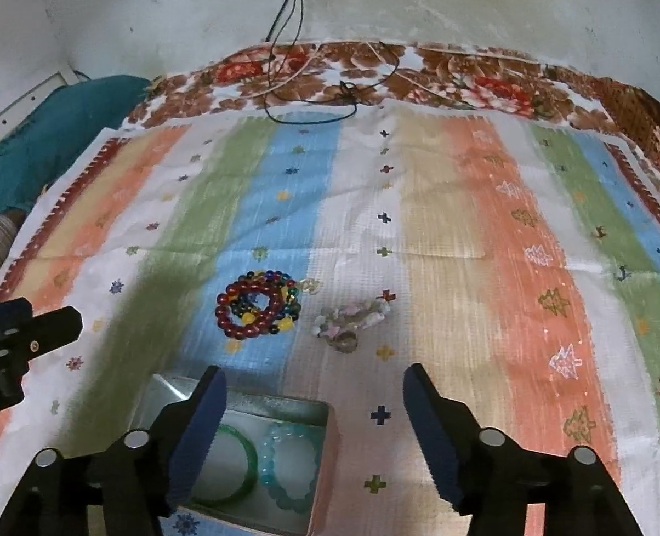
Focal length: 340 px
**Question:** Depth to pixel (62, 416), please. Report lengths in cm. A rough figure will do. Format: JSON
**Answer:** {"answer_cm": 24}

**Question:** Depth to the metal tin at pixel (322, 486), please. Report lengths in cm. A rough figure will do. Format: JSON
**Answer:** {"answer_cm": 18}

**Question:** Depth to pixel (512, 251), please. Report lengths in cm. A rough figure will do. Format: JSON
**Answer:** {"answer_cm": 35}

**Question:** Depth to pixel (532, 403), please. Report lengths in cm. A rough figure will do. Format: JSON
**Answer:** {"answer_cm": 24}

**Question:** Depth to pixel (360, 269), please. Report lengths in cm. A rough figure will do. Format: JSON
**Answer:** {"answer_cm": 35}

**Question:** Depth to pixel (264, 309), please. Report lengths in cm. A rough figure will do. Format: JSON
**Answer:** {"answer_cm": 33}

